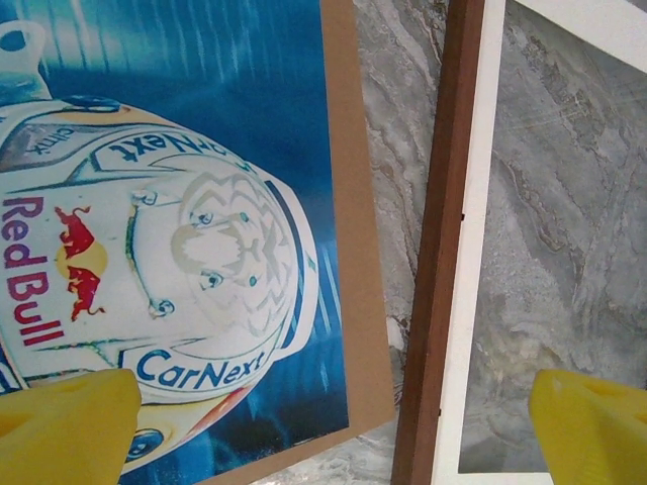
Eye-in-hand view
Q1. Depth to pixel [371, 279], please.
A1. ~21.1 centimeters

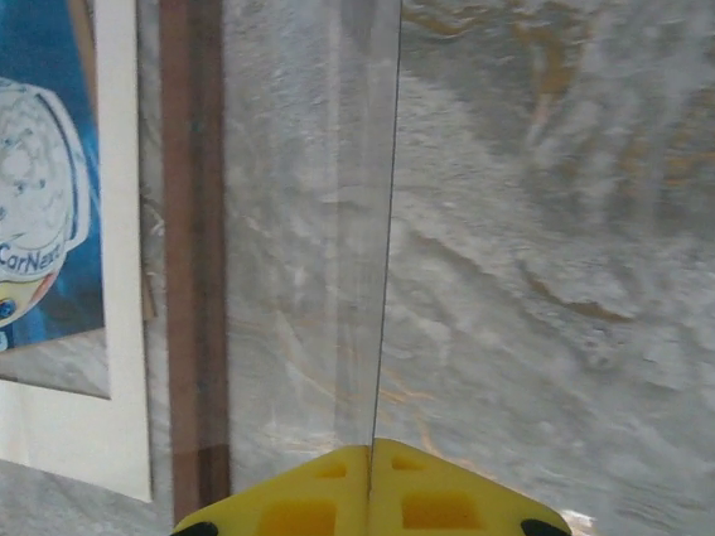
Q2. Depth to pixel [208, 518], please.
A2. ~6.4 centimeters

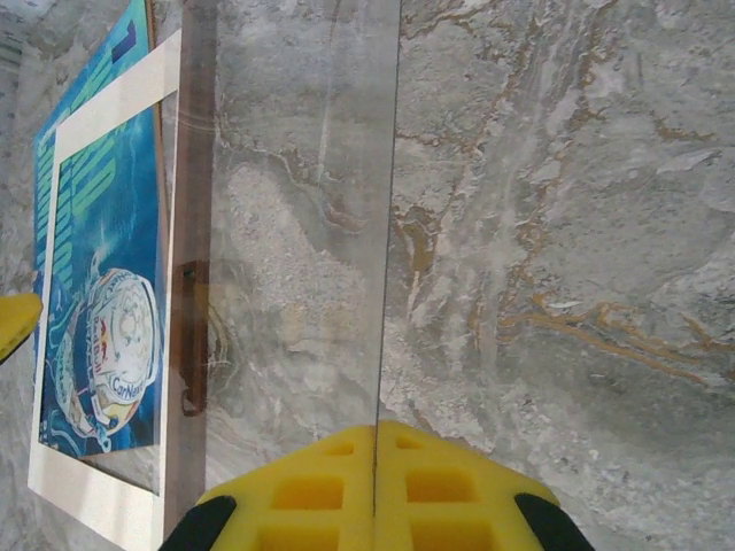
Q3. Depth to pixel [80, 496], please.
A3. ~39.0 centimeters

